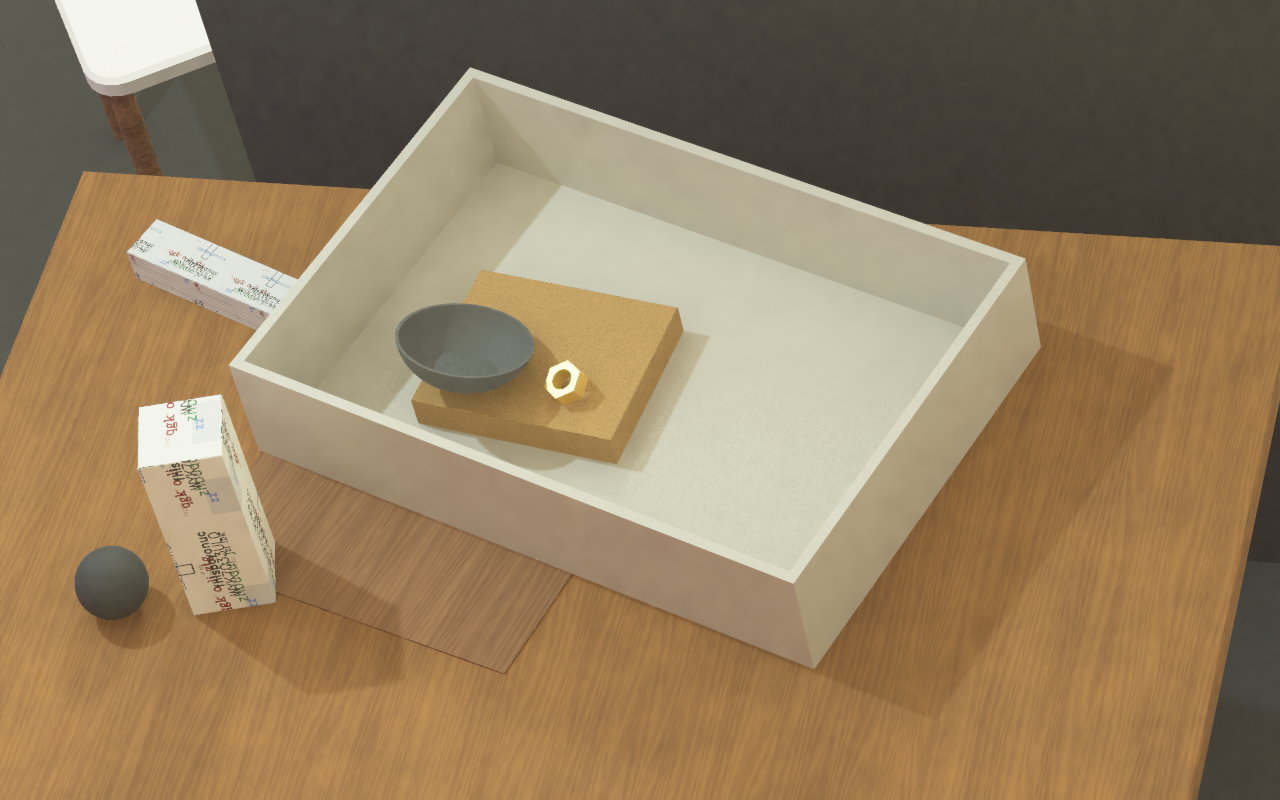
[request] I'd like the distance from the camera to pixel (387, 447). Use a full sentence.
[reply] From the lens, pixel (387, 447) is about 4.60m away.
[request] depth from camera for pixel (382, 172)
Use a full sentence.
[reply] The camera is separated from pixel (382, 172) by 5.44m.
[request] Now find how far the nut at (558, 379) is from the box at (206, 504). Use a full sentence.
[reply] The box at (206, 504) and the nut at (558, 379) are 0.36m apart.
